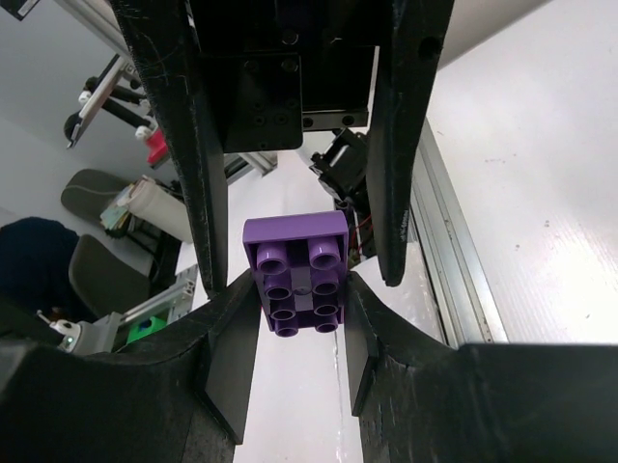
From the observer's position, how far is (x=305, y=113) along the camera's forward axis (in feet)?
0.555

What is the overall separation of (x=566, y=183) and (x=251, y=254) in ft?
1.477

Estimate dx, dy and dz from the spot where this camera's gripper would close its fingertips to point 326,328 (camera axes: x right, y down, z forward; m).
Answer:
(0.010, 0.023, 0.012)

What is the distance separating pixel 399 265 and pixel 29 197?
9.289 ft

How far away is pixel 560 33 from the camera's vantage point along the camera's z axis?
56.1 cm

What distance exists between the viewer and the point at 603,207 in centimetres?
40.1

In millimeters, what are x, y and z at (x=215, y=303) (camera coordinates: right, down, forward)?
(-28, 20, 104)

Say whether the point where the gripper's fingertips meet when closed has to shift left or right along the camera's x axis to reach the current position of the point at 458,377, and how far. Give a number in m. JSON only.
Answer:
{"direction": "right", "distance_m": 0.020}

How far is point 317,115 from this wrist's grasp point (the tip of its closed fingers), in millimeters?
74

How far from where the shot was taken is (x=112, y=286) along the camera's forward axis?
1786mm

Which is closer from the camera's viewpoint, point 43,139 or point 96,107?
point 96,107

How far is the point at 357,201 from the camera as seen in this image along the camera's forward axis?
22.71 inches

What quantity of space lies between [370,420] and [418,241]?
0.477 meters

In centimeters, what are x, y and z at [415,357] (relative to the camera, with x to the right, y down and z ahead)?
(1.8, 2.3, 6.7)

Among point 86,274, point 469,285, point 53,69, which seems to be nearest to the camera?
point 469,285

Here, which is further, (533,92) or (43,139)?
(43,139)

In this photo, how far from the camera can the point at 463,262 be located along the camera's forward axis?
475 mm

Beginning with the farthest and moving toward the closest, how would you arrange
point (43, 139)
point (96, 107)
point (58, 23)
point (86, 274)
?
point (43, 139) > point (58, 23) > point (86, 274) > point (96, 107)

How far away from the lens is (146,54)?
0.109m

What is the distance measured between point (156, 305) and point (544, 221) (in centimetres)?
76.7

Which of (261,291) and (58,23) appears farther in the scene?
(58,23)

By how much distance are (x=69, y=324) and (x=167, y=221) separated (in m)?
0.333

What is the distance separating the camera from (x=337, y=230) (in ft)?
0.369

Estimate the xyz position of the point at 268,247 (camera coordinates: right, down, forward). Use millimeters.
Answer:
(-15, 6, 115)

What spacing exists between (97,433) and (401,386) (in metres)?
0.037

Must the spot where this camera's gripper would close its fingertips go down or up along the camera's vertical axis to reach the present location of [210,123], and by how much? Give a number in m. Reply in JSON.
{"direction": "up", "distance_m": 0.055}

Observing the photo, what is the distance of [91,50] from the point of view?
6.732ft
